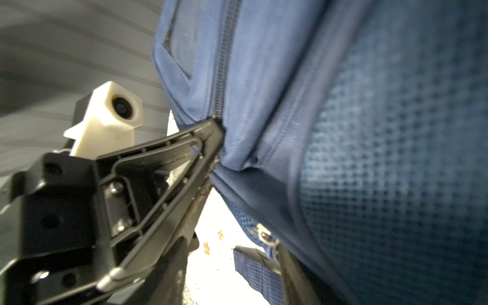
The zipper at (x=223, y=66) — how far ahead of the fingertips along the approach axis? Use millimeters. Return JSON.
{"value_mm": 22}
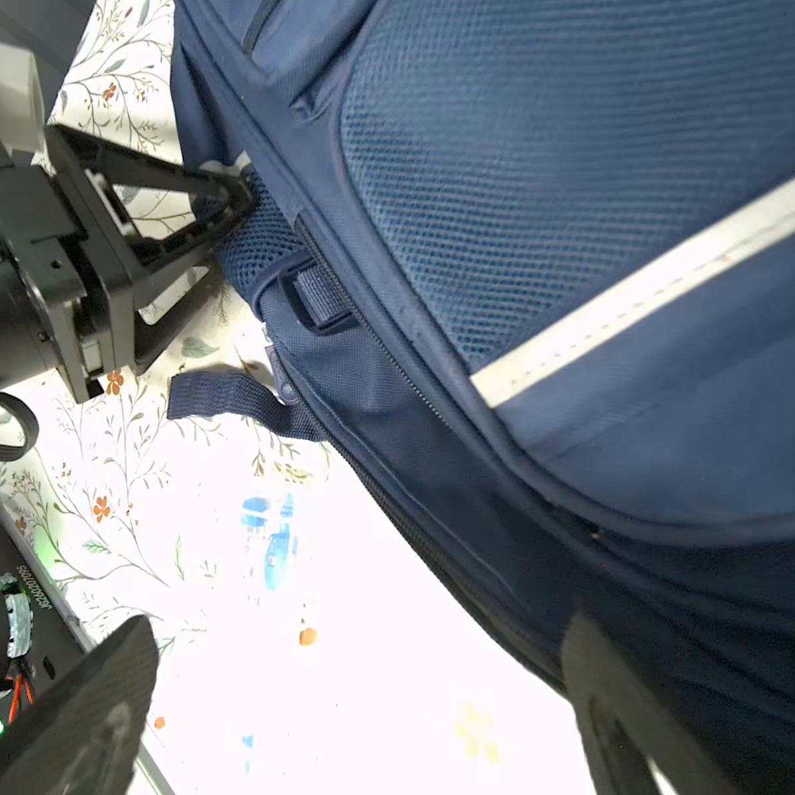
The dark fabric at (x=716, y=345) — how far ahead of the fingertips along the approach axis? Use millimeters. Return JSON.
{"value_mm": 22}
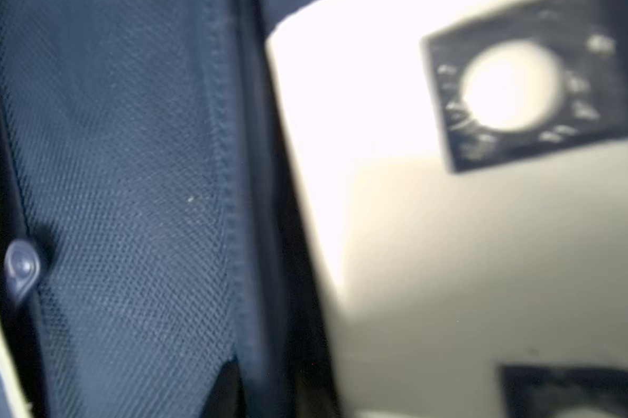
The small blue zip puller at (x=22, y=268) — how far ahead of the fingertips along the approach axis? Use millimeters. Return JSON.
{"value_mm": 26}
